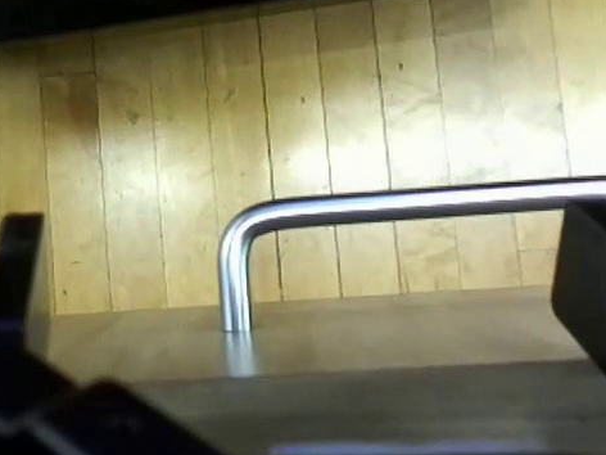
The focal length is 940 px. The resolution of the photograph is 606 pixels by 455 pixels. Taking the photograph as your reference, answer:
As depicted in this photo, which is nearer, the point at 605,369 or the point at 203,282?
the point at 605,369

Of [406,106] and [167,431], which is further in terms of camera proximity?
[406,106]

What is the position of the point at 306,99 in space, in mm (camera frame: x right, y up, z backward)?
(2, 132, -977)

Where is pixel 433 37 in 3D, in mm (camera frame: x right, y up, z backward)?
(129, 194, -988)

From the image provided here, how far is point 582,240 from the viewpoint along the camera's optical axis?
6.46 inches

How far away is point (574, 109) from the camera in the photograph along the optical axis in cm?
100.1

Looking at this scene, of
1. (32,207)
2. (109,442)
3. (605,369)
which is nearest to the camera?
(109,442)

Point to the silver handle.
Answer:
(438, 203)

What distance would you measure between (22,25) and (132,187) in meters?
0.203

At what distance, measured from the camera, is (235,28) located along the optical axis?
96.9 cm

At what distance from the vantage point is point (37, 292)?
0.135 m

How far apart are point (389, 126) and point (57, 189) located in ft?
1.139

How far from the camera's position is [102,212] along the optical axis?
0.959m

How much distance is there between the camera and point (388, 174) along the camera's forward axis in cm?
98.6

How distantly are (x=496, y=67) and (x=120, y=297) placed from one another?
447 millimetres

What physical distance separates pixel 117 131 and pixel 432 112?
0.320m

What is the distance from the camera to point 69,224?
3.136 ft

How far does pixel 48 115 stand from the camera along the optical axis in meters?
0.952
